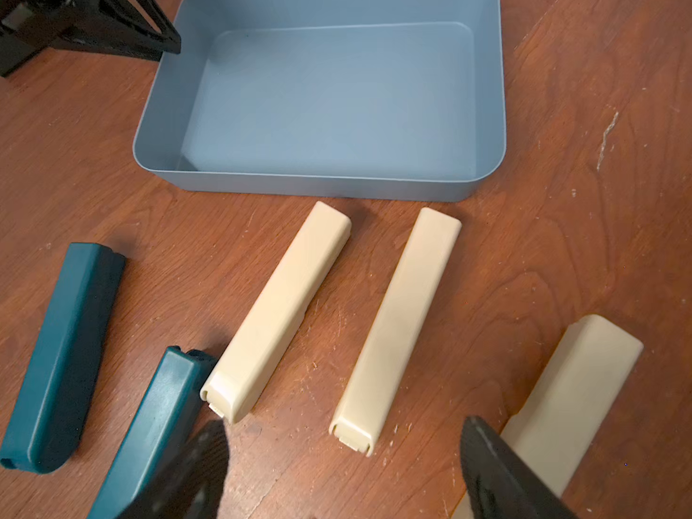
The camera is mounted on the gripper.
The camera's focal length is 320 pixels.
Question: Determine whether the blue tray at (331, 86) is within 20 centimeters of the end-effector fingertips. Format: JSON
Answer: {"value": false}

